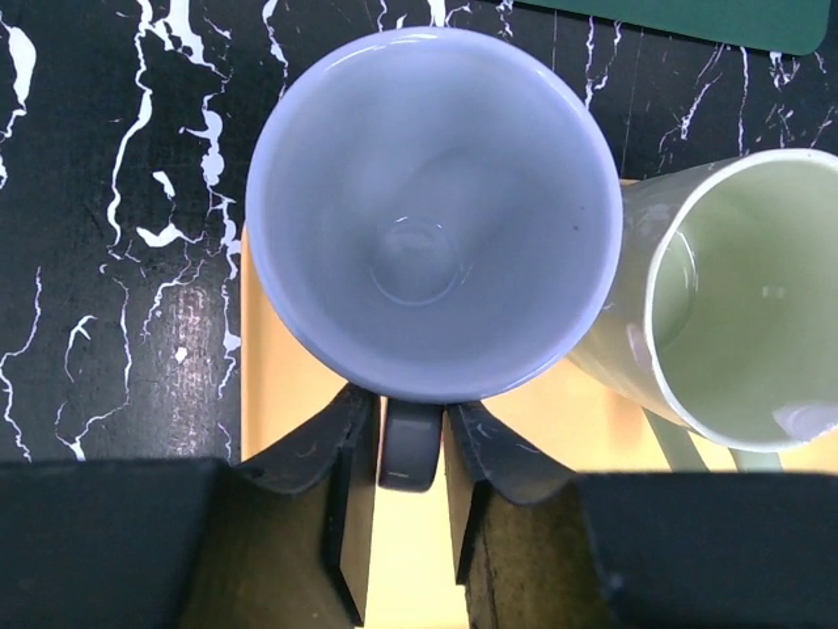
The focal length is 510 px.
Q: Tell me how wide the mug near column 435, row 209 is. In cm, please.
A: 8.4 cm
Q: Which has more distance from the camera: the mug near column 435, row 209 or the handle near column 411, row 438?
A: The mug
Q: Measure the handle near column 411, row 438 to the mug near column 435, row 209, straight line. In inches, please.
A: 2.7 in
